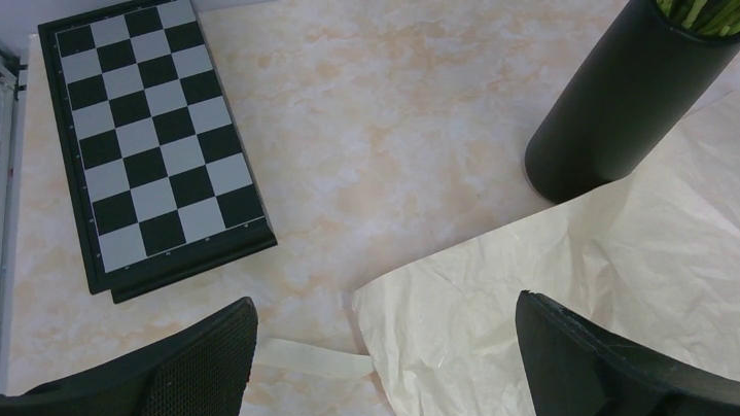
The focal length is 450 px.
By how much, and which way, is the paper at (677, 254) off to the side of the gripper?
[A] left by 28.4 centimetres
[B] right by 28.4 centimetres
[B]

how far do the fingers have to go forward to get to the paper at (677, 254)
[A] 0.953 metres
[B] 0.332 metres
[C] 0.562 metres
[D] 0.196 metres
[D]

